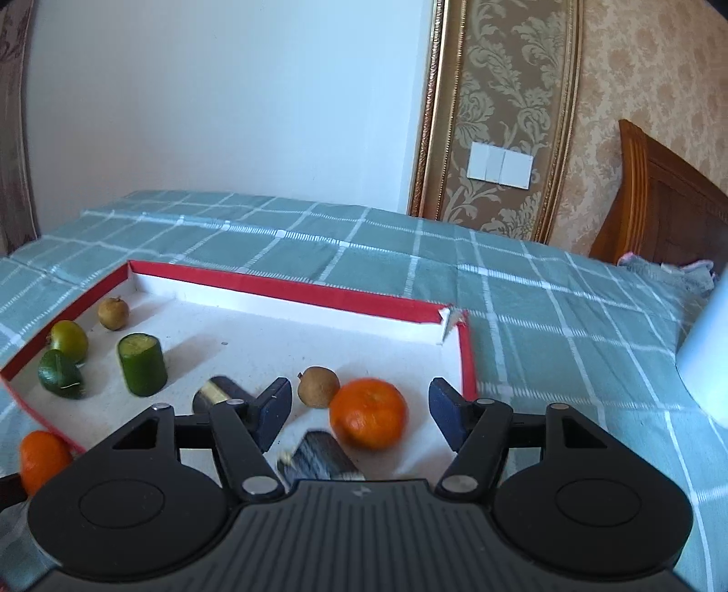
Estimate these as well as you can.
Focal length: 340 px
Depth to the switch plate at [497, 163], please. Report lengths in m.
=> Its depth is about 0.718 m.
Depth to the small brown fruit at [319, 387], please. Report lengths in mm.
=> Approximately 200 mm.
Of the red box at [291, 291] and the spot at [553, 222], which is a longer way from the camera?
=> That's the spot at [553, 222].
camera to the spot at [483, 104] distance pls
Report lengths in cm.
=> It's roughly 64.3 cm from the lens.
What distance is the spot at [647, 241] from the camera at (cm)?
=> Roughly 74.6 cm.
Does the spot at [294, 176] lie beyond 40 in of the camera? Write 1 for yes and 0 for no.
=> 0
